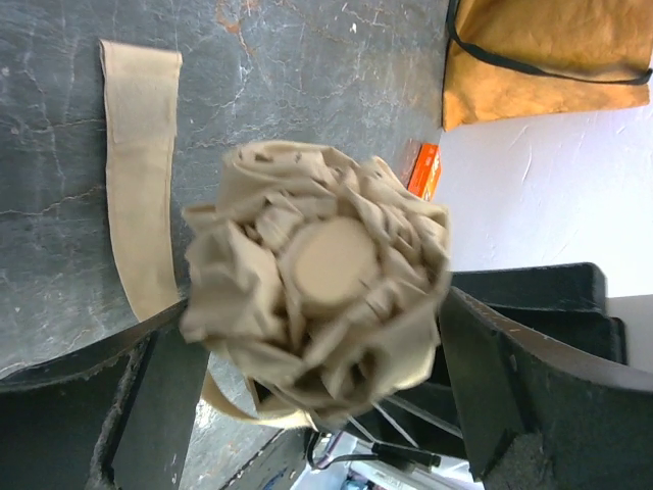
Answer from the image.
From the viewpoint, pixel (473, 137) is farther than pixel (159, 372) by approximately 65.4 centimetres.
The distance separating pixel (160, 413) and pixel (159, 372) is roughly 1.1 centimetres.
The offset in depth of pixel (576, 113) relative to pixel (160, 413) is 59.1 centimetres.
Pixel (560, 213) has a depth from the camera of 70.9 centimetres.
A string stretched from pixel (473, 137) to pixel (216, 37) would measure 67.9 centimetres.
The range from the camera to pixel (216, 37) is 16.4 centimetres.
